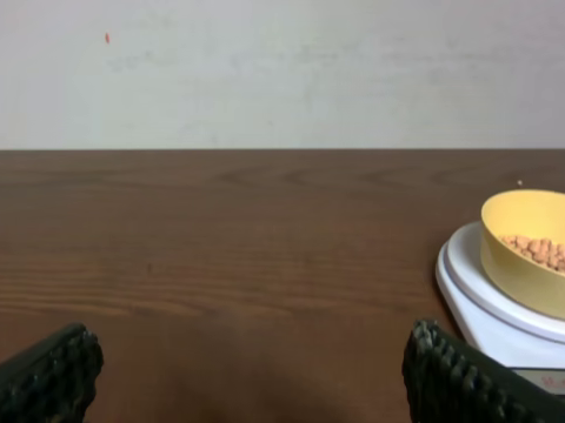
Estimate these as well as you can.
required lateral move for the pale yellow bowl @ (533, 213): right
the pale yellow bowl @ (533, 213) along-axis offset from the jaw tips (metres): 0.22
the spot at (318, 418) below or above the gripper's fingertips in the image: below
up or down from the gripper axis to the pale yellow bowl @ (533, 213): down
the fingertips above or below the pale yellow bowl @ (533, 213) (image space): below
